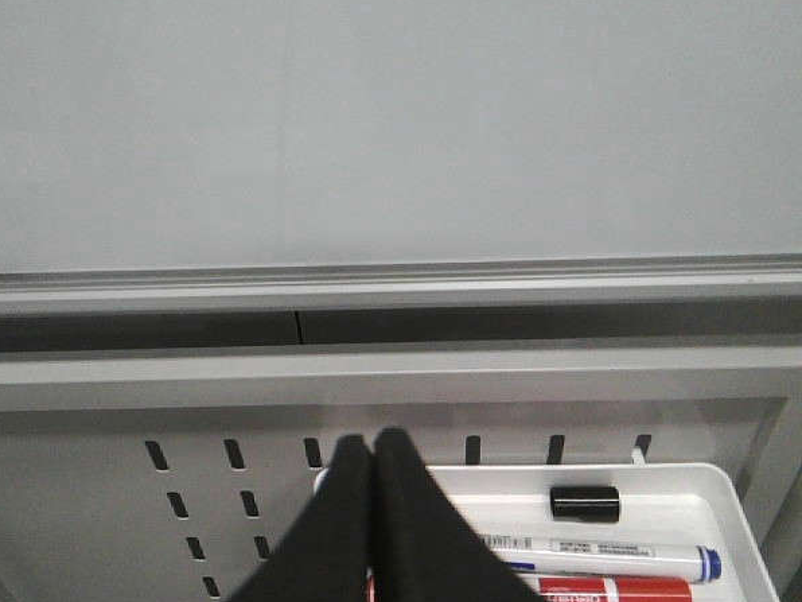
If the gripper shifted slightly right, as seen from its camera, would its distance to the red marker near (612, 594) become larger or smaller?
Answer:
smaller
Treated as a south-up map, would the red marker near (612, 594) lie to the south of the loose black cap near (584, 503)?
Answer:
no
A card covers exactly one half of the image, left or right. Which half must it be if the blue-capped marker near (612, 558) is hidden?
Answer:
right
